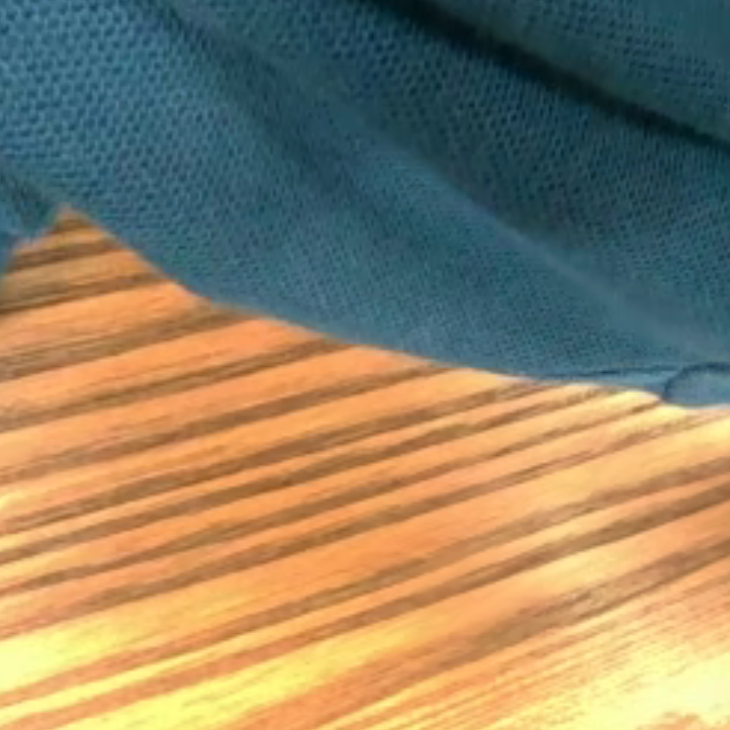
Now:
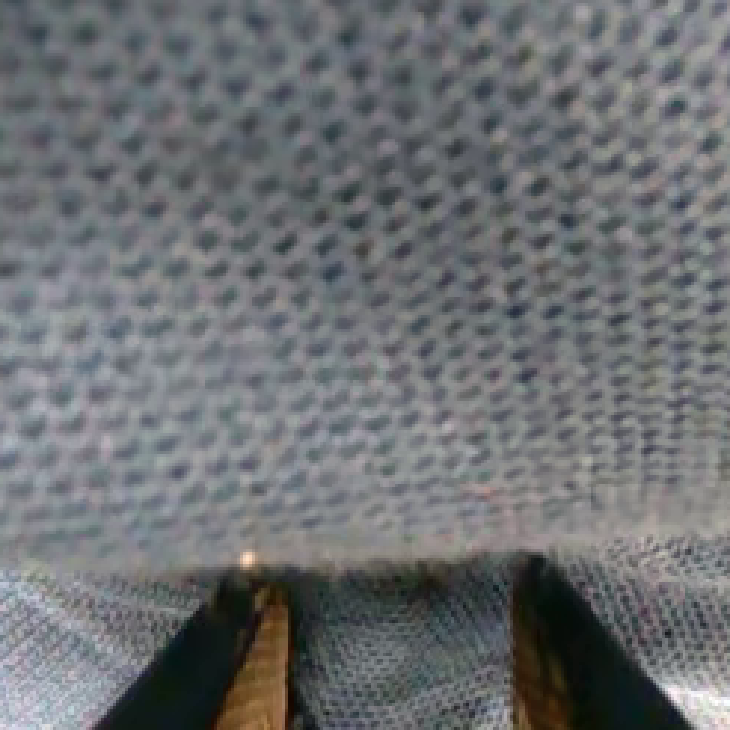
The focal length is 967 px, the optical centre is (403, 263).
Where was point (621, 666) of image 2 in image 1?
on the gripper
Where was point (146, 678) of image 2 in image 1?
on the gripper
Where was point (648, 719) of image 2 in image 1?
on the gripper
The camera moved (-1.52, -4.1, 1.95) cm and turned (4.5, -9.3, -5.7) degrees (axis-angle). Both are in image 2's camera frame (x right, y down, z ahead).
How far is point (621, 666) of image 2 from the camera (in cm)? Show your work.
In image 1: it moves with the camera, so can't triangulate
Estimated depth ≈ 7.0 cm
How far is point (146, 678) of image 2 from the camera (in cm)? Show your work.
In image 1: it moves with the camera, so can't triangulate
Estimated depth ≈ 6.9 cm
